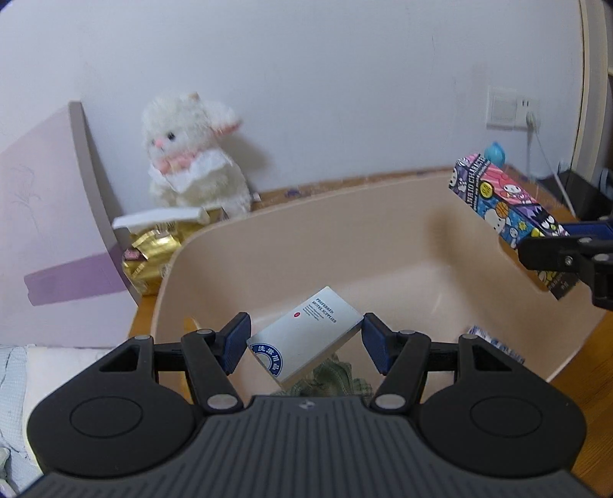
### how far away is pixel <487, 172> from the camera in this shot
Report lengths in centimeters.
15.6

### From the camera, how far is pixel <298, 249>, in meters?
0.266

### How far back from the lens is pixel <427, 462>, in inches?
1.5

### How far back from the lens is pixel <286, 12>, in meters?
0.339

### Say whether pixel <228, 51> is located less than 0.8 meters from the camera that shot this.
yes

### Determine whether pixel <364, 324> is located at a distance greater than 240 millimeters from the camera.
no

